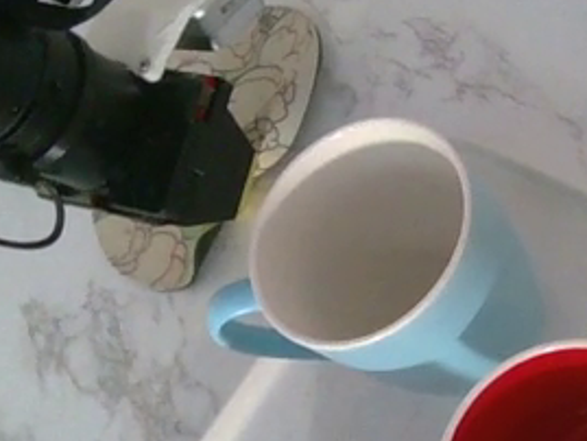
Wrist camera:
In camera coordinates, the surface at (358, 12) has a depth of 48.4 centimetres.
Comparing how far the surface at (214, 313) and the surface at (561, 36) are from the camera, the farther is the surface at (561, 36).
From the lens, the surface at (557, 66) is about 39.3 centimetres away.
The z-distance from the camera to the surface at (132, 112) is 37.0 centimetres.
